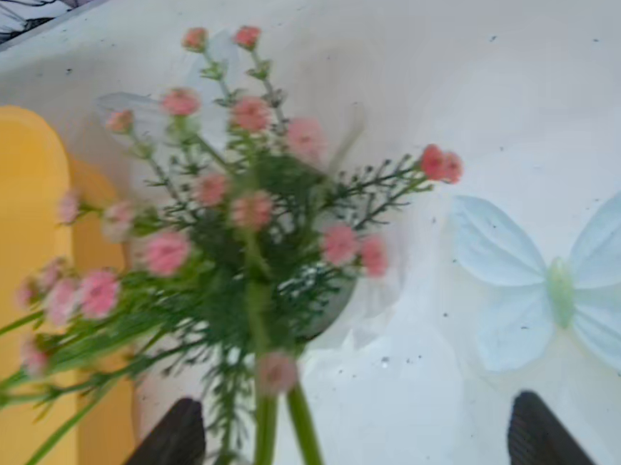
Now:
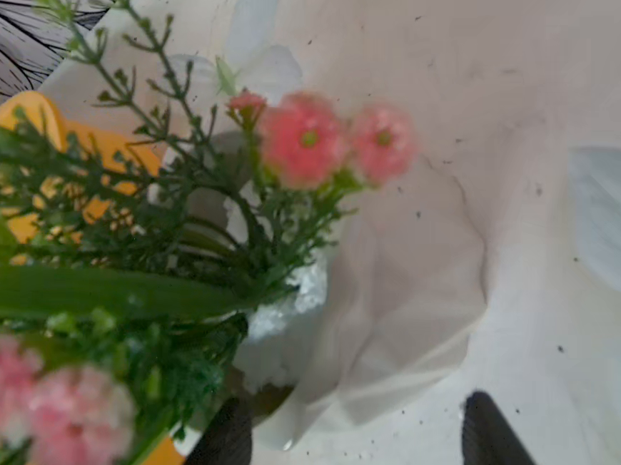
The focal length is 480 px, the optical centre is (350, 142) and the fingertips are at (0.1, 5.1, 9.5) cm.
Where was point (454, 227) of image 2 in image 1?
[387, 241]
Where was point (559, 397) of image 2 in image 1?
[444, 344]
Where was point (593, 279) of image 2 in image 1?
[463, 272]
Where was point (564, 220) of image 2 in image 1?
[448, 238]
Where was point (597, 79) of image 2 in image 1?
[467, 158]
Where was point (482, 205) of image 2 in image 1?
[402, 230]
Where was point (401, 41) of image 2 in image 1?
[344, 117]
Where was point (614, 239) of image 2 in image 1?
[475, 249]
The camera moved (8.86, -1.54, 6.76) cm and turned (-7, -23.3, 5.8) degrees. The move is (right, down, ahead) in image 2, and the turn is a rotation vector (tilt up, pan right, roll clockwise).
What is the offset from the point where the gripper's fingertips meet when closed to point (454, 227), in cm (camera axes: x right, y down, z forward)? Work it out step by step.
Match in image 1: (387, 241)
Lens distortion: small
Without the rotation = (387, 241) rotated by (7, 23.3, -5.8) degrees = (608, 174)
Parallax in x = 608 - 454 = 154 px
Pixels from centre = 608 - 350 = 258 px
Depth = (focal length · move right - pixels from centre · move ahead) / parallax = (480 · 8.86 - 258 · 6.76) / 154 = (4252.8 - 1744.08) / 154 = 2508.72 / 154 = 16.3 cm
Right of the camera ≈ 3.5 cm
Down from the camera ≈ 2.7 cm
From the fingertips = (right, down, depth) - fingertips = (3.5, 2.7, 16.3) - (0.1, 5.1, 9.5) = (3.4, -2.4, 6.8) cm
Between the fingers? no
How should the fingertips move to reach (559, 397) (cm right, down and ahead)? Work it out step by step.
Match in image 1: (444, 344)
Lens distortion: small
Without the rotation = (444, 344) rotated by (7, 23.3, -5.8) degrees = (689, 286)
Parallax in x = 689 - 559 = 130 px
Pixels from centre = 689 - 350 = 339 px
Depth = (focal length · move right - pixels from centre · move ahead) / parallax = (480 · 8.86 - 339 · 6.76) / 130 = (4252.8 - 2291.64) / 130 = 1961.16 / 130 = 15.1 cm
Right of the camera ≈ 6.6 cm
Down from the camera ≈ 7.5 cm
From the fingertips = (right, down, depth) - fingertips = (6.6, 7.5, 15.1) - (0.1, 5.1, 9.5) = (6.5, 2.4, 5.6) cm
Between the fingers? no
